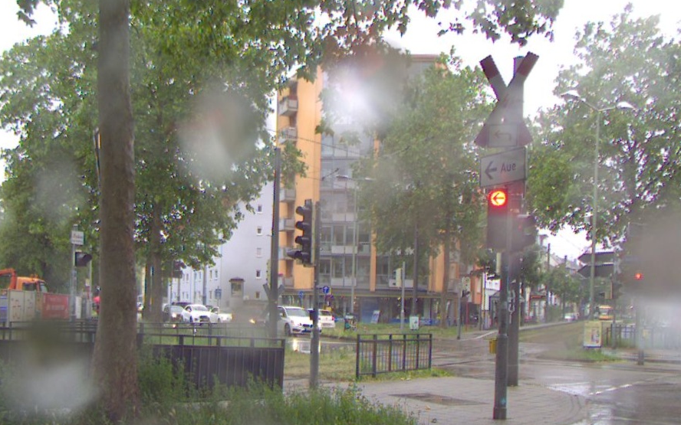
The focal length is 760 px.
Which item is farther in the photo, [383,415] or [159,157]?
[159,157]

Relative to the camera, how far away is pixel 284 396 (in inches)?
356

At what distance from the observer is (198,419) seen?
7.13 m

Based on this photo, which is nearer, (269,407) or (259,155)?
(269,407)

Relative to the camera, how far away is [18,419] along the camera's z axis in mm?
5793

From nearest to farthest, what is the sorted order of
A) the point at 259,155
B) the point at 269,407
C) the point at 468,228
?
the point at 269,407, the point at 468,228, the point at 259,155

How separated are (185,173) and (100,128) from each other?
2344 centimetres

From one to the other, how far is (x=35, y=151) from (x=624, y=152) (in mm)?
30362

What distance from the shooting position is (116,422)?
6377 mm

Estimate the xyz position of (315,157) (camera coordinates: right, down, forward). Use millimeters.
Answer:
(-2414, -4681, 68662)

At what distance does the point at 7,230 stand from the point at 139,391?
51.7m

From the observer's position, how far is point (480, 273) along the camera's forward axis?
37.2 ft

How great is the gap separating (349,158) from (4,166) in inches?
1329

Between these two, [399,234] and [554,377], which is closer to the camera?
[554,377]

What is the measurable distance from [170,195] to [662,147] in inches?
893

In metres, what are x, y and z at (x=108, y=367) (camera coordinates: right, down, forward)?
(-2.12, 1.35, 6.60)

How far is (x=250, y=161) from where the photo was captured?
31.7 meters

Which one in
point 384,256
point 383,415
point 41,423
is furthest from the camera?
point 384,256

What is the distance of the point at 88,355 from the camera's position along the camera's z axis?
261 inches

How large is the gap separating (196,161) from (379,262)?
142 feet

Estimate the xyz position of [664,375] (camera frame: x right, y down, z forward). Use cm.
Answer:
(694, 348, 1761)

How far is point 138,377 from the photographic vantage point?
7.10m

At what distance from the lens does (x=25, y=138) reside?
2534 centimetres
